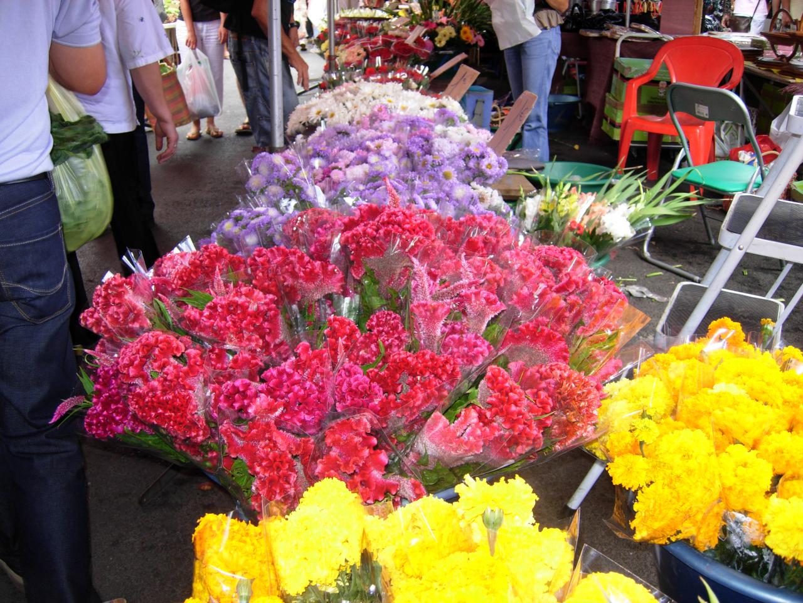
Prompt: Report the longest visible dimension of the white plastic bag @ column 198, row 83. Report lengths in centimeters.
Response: My estimate is 37 cm.

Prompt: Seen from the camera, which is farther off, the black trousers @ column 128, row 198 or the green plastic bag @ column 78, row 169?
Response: The black trousers is farther.

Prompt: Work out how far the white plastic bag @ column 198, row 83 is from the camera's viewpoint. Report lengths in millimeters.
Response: Depth: 4804 mm.

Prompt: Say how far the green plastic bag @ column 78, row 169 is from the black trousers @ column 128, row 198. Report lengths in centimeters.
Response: Best guess: 84 cm.

